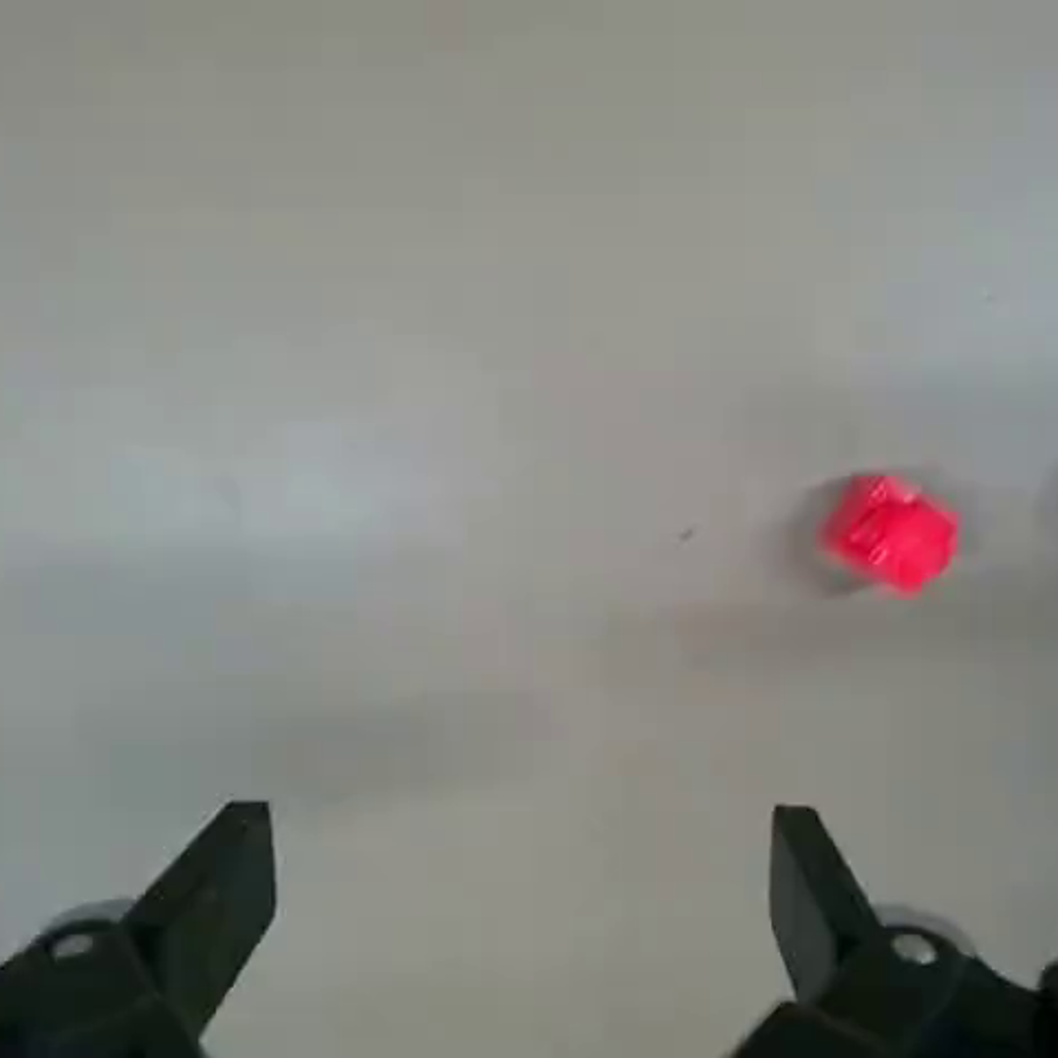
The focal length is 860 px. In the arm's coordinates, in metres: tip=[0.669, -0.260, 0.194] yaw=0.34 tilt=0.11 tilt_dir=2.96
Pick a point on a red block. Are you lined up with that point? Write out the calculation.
Red block: pixel (893, 534)
Where the gripper would land: (604, 628)
Offset right in the picture ~ 0.103 m
Offset up in the picture ~ 0.042 m
Picture right, in the arm's axes = (cos(yaw), sin(yaw)) = (cos(0.34), sin(0.34)) = (0.943, 0.333)
Picture up, in the arm's axes = (-sin(yaw), cos(yaw)) = (-0.333, 0.943)
Move = offset right * picture right + offset up * picture up = 0.103 * (0.943, 0.333) + 0.042 * (-0.333, 0.943) = (0.083, 0.074) m
New position = tip + move = (0.669, -0.260) + (0.083, 0.074) = (0.752, -0.186) m
Length of the move = sqrt(0.083**2 + 0.074**2) = 0.111 m
Lined up (within 0.02 m)? 0.111 >= 0.02, so no
